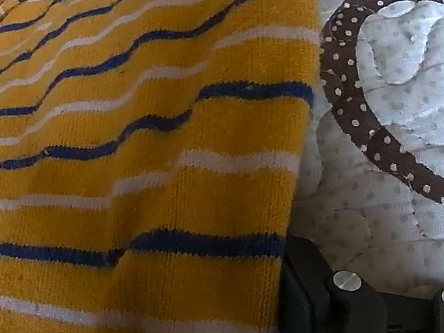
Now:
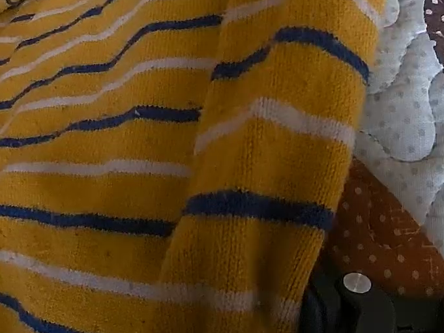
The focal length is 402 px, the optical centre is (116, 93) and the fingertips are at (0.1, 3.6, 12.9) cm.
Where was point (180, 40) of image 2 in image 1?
[90, 84]
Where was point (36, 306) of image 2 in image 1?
out of view
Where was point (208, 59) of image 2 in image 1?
[112, 102]
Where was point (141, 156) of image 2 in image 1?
[47, 191]
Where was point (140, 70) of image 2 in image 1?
[54, 113]
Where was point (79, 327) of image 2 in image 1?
out of view
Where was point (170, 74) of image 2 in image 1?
[77, 116]
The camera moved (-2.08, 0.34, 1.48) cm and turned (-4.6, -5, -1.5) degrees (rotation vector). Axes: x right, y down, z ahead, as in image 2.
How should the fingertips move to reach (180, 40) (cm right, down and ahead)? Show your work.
Match in image 1: (90, 84)
Lens distortion: small
Corrected for the turn = (90, 84) rotated by (4.6, 5, 1.5) degrees = (126, 51)
Shift in x = 126 − 180 = -54 px
Pixels from centre = 126 − 116 = 10 px
Depth = (focal length × move right − pixels from centre × move ahead) ÷ shift = (402 × (-2.08) − 10 × 1.48) ÷ (-54) = (-836.16 − 14.8) ÷ (-54) = -850.96 ÷ (-54) = 15.8 cm
Right of the camera = (x − centre x) × depth ÷ focal length = (180 − 116) × 15.8 ÷ 402 = 2.5 cm
Down from the camera = (y − centre y) × depth ÷ focal length = (40 − 93) × 15.8 ÷ 402 = -2.1 cm
Offset = (right, down, depth) − fingertips = (2.5, -2.1, 15.8) − (0.1, 3.6, 12.9) = (2.4, -5.7, 2.9) cm
Between the fingers? no
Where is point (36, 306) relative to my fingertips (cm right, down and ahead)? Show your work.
Match in image 1: out of view, so can't triangulate
Depth by eye ≈ 12.5 cm
Right of the camera ≈ -2.8 cm
Down from the camera ≈ 7.5 cm
Offset = (right, down, depth) − fingertips = (-2.8, 7.5, 12.5) − (0.1, 3.6, 12.9) = (-2.9, 3.9, -0.4) cm
Between the fingers? no
